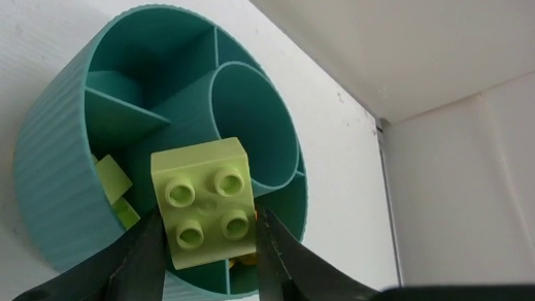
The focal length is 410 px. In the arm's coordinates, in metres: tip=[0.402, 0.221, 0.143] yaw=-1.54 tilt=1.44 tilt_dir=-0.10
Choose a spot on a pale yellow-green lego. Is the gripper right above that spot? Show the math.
Pale yellow-green lego: pixel (202, 187)
Spot straight below the gripper: (212, 216)
Error right in the image ≈ -0.015 m
Error up in the image ≈ 0.002 m
Image right, in the arm's axes = (cos(yaw), sin(yaw)) = (cos(-1.54), sin(-1.54)) = (0.031, -1.000)
Image up, in the arm's axes = (-sin(yaw), cos(yaw)) = (1.000, 0.031)
Move = error right · image right + error up · image up = -0.015 · (0.031, -1.000) + 0.002 · (1.000, 0.031) = (0.002, 0.015) m
Target = tip + move = (0.402, 0.221) + (0.002, 0.015) = (0.404, 0.236) m
Distance to move = √(0.002² + 0.015²) = 0.015 m
Lined up (within 0.02 m)? 0.015 < 0.02, so yes
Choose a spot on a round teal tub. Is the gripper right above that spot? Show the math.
Round teal tub: pixel (161, 80)
Spot straight below the gripper: (212, 216)
Error right in the image ≈ 0.019 m (measured parallel to the ground, though from here the point appears left of the landing spot)
Error up in the image ≈ 0.119 m
Image right, in the arm's axes = (cos(yaw), sin(yaw)) = (cos(-1.54), sin(-1.54)) = (0.031, -1.000)
Image up, in the arm's axes = (-sin(yaw), cos(yaw)) = (1.000, 0.031)
Move = error right · image right + error up · image up = 0.019 · (0.031, -1.000) + 0.119 · (1.000, 0.031) = (0.120, -0.015) m
Target = tip + move = (0.402, 0.221) + (0.120, -0.015) = (0.522, 0.206) m
Distance to move = √(0.120² + (-0.015)²) = 0.121 m
Lined up (within 0.02 m)? 0.121 ≥ 0.02, so no
